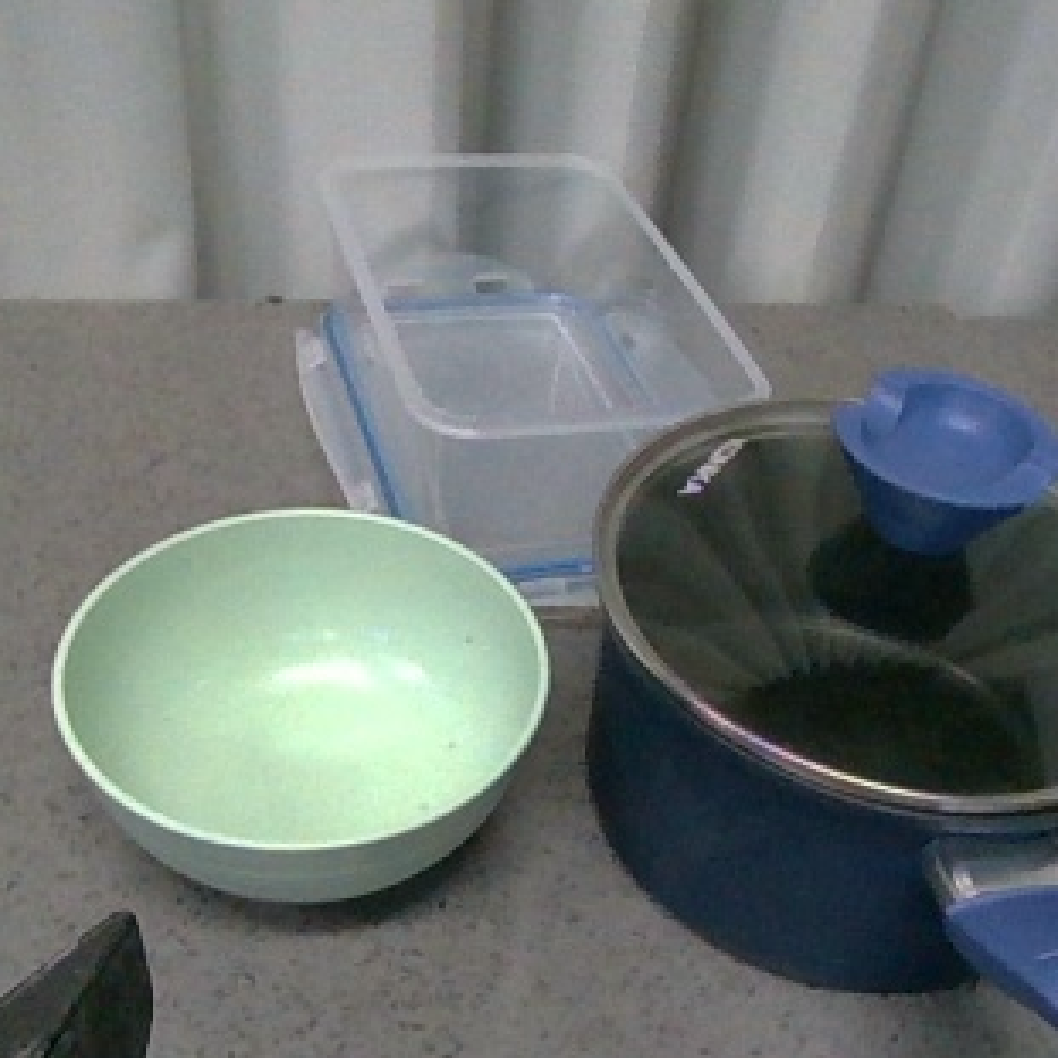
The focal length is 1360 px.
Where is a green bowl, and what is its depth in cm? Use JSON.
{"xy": [294, 695], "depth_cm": 42.5}
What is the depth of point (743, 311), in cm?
70.0
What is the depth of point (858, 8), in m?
0.61
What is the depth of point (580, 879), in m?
0.40
